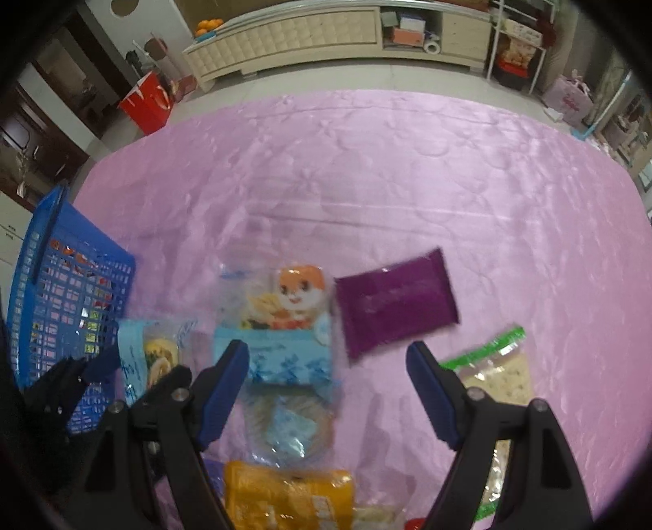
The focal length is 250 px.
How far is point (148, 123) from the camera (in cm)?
104.9
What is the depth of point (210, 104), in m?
1.078
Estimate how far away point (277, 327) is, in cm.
13.8
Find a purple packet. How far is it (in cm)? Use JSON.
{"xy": [399, 301], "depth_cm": 15.6}
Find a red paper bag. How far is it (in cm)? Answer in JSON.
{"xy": [148, 105], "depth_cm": 93.7}
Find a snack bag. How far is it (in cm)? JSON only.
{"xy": [496, 367], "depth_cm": 13.0}
